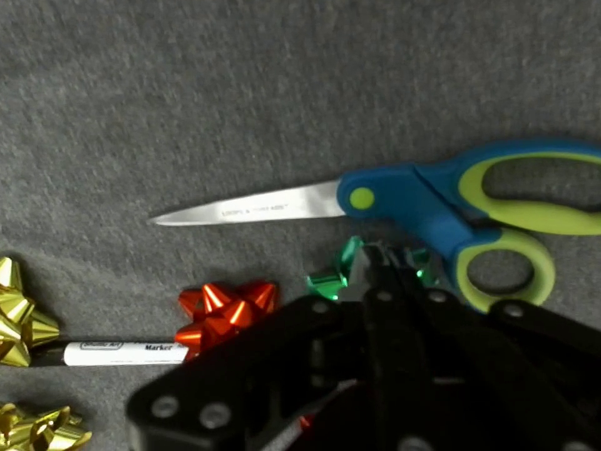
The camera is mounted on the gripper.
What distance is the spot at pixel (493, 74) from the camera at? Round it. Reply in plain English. Roughly 17 centimetres from the viewpoint.
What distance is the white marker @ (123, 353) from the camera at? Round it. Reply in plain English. Roughly 25 centimetres from the viewpoint.
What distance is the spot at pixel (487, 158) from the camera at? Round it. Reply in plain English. Roughly 17 centimetres from the viewpoint.
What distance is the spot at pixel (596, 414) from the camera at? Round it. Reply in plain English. Roughly 10 centimetres from the viewpoint.
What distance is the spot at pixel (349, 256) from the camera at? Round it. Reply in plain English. Roughly 20 centimetres from the viewpoint.
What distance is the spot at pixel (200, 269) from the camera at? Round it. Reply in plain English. Roughly 22 centimetres from the viewpoint.
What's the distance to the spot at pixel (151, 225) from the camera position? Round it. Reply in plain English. Depth: 21 centimetres.
